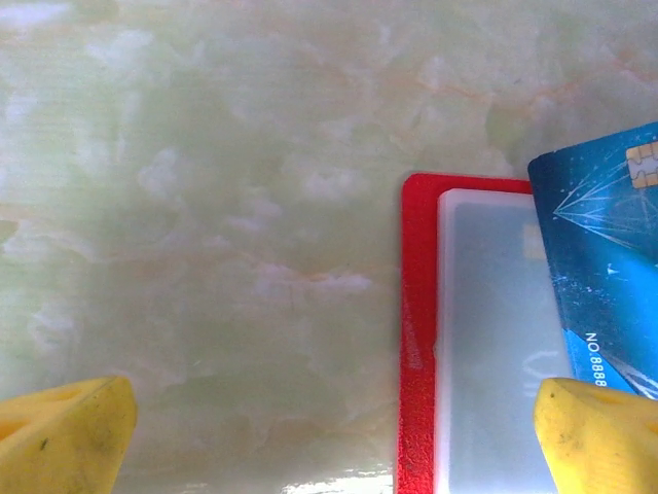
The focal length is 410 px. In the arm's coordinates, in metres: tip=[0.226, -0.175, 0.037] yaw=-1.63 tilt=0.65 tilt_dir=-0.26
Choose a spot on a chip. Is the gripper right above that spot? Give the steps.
Chip: at (645, 166)
Where the gripper would land: (320, 357)
Error right in the image ≈ 0.082 m
Error up in the image ≈ 0.054 m
Image right, in the arm's axes = (cos(yaw), sin(yaw)) = (cos(-1.63), sin(-1.63)) = (-0.059, -0.998)
Image up, in the arm's axes = (-sin(yaw), cos(yaw)) = (0.998, -0.059)
Move = error right × image right + error up × image up = 0.082 × (-0.059, -0.998) + 0.054 × (0.998, -0.059) = (0.049, -0.085) m
New position = tip + move = (0.226, -0.175) + (0.049, -0.085) = (0.275, -0.260) m
Distance to move = √(0.049² + (-0.085)²) = 0.098 m
Lined up (within 0.02 m)? 0.098 ≥ 0.02, so no
